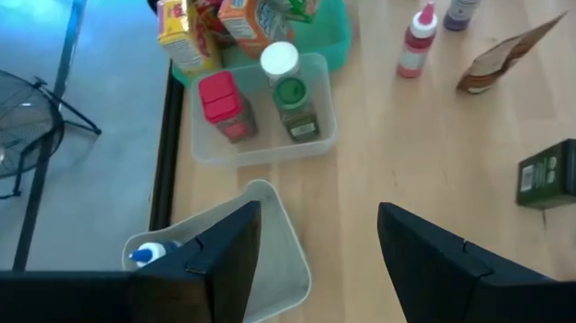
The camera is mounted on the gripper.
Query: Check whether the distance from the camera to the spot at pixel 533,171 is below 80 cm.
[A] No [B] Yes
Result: B
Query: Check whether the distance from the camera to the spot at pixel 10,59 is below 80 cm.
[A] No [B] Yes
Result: A
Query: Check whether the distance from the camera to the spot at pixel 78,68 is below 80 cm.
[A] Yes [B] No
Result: B
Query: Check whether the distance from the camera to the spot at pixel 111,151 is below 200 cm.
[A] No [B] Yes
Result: B
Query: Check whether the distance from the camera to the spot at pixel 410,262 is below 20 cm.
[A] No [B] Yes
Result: B
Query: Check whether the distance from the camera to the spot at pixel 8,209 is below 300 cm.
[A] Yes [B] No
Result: A
